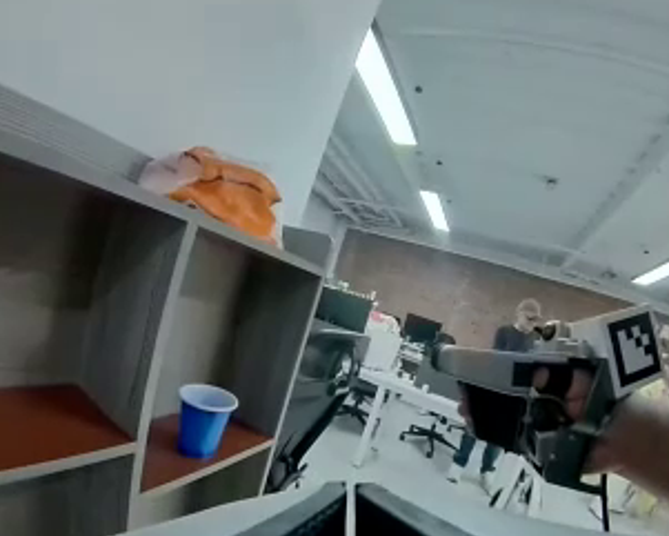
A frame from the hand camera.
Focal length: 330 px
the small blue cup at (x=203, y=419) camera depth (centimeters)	35.6
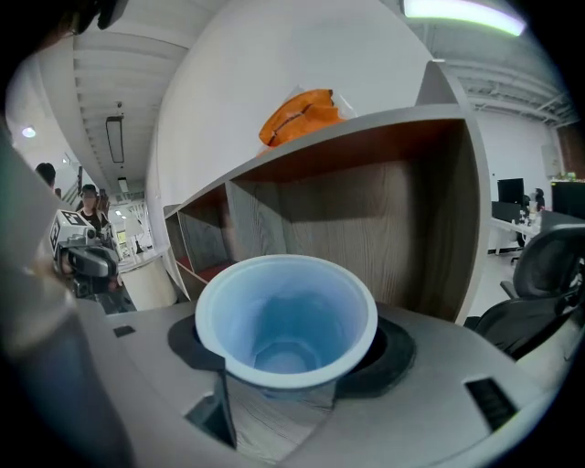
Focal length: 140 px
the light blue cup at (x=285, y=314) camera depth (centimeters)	10.6
